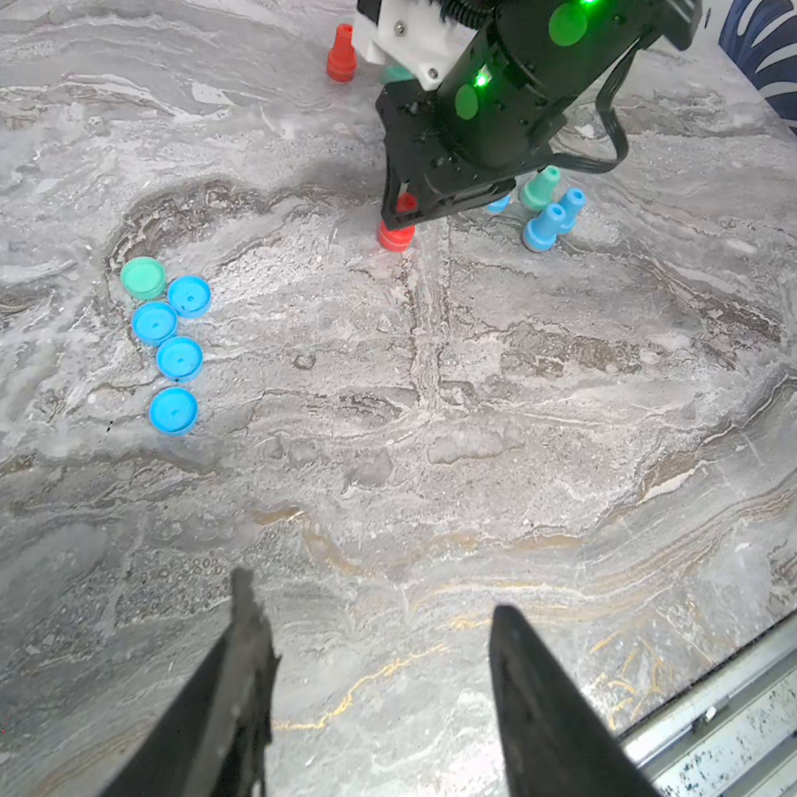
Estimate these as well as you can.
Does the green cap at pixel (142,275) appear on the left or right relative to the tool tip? That's left.
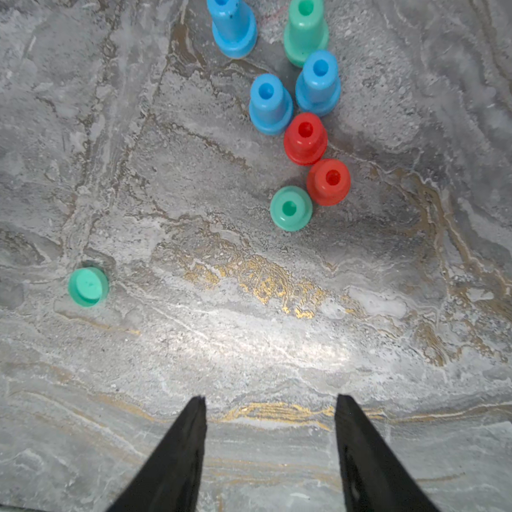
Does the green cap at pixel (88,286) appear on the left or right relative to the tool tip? That's left.
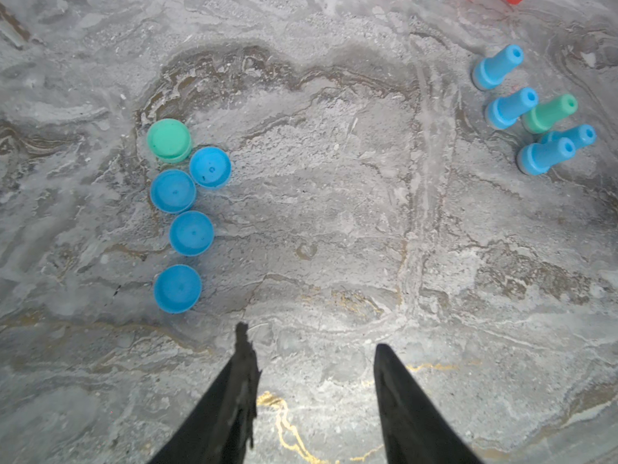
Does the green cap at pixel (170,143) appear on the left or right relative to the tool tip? That's left.
